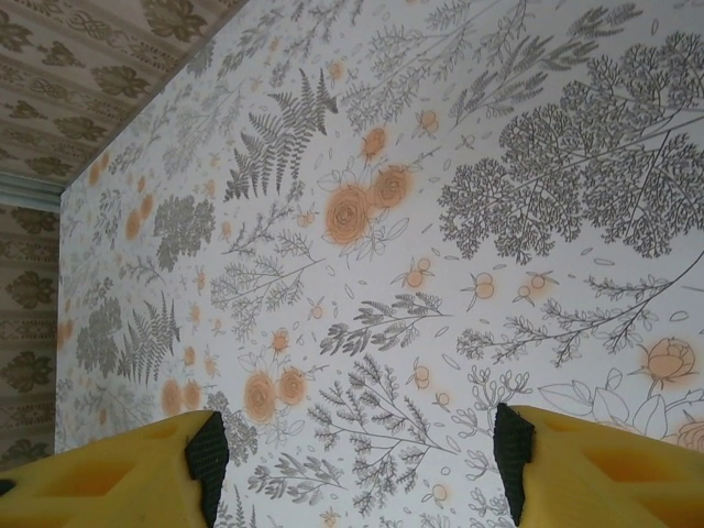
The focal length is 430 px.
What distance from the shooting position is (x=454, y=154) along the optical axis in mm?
272

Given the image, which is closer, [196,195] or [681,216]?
[681,216]

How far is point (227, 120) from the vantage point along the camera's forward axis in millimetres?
441

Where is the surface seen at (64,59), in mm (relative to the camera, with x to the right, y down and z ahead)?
(-363, -254, 530)

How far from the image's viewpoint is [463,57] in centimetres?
27.4

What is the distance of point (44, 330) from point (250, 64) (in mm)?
634

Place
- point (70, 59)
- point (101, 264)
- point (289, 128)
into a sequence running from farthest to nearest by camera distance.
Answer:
point (101, 264), point (70, 59), point (289, 128)

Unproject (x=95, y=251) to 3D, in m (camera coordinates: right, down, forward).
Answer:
(-0.384, -0.018, 0.628)

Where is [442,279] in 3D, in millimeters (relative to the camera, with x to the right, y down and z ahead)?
(54, 10, 268)

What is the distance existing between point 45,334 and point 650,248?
888 millimetres

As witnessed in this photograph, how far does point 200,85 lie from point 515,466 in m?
0.511

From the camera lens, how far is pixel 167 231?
49.5 cm

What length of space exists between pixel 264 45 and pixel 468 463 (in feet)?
1.305

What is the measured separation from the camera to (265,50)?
0.412 metres

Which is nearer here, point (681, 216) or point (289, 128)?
point (681, 216)

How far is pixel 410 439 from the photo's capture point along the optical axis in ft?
0.887

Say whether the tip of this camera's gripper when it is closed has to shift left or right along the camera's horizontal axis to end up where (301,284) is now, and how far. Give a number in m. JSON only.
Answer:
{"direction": "left", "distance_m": 0.044}

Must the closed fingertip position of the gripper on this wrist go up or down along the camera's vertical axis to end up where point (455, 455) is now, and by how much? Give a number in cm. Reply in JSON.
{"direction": "down", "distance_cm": 7.7}

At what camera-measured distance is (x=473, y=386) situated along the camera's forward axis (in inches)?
9.78

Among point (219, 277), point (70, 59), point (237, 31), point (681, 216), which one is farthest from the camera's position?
point (70, 59)

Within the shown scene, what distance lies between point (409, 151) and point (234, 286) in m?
0.210

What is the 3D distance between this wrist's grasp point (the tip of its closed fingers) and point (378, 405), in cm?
20.4

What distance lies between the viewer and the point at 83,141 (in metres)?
0.689

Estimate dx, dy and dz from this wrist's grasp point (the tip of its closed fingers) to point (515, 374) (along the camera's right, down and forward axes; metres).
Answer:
(0.086, 0.025, 0.141)

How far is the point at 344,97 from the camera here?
33.8 cm

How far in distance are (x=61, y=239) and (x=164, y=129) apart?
359 mm

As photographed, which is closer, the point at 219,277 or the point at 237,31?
the point at 219,277
